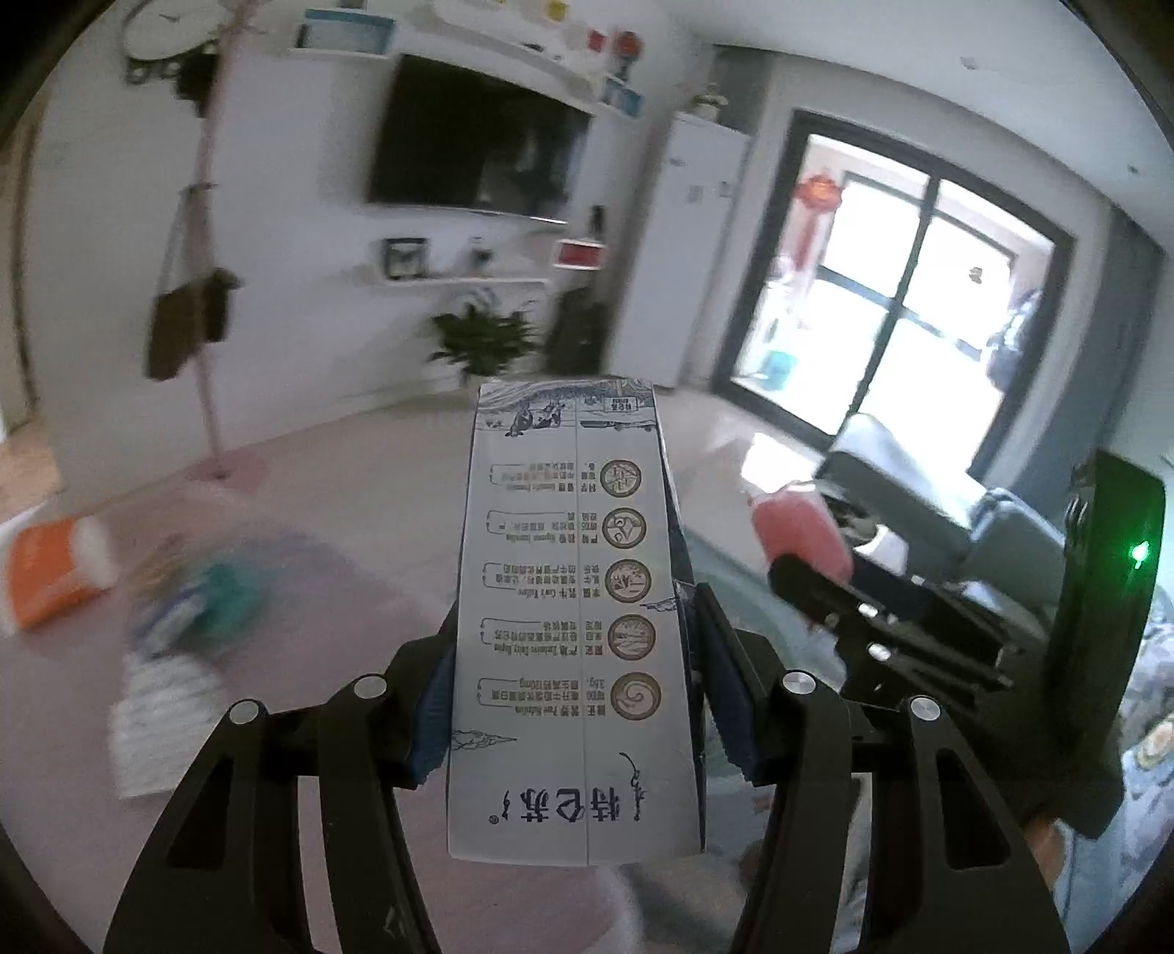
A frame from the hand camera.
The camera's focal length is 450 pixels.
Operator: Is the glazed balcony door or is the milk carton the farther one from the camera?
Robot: The glazed balcony door
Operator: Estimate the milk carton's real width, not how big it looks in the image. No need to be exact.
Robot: Roughly 5 cm
